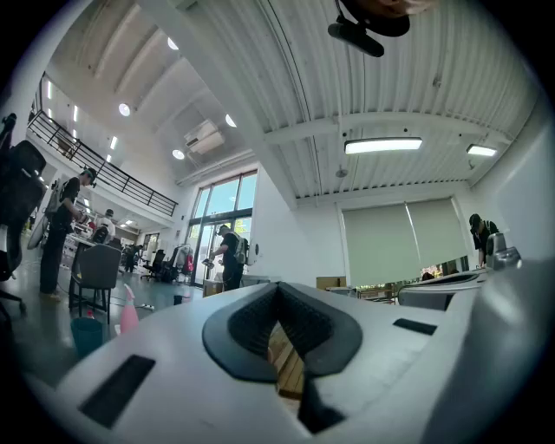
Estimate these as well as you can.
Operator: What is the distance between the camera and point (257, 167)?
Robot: 4.54 m.
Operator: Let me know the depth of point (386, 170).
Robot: 1.98 m.
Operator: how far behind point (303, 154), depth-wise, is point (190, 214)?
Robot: 3.16 m.
